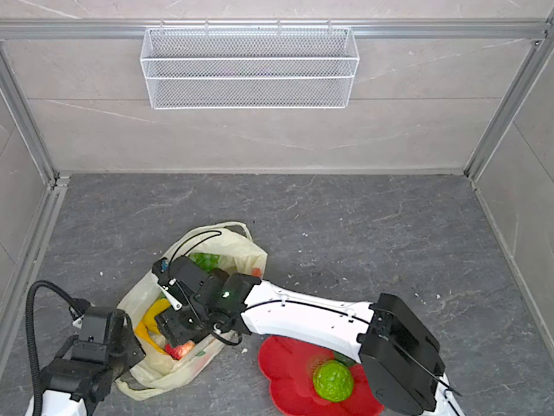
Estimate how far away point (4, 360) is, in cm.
91.1
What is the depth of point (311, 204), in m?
1.163
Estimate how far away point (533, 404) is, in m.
0.847
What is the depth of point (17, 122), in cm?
109.4
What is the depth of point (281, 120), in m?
1.141
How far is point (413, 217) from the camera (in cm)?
114.3
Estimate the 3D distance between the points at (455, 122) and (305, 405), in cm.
79.7
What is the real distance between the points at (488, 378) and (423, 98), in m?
0.644
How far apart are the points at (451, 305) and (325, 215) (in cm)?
35.7
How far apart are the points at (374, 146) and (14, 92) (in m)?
0.915
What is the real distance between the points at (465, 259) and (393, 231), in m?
0.176
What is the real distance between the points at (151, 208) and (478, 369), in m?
0.829
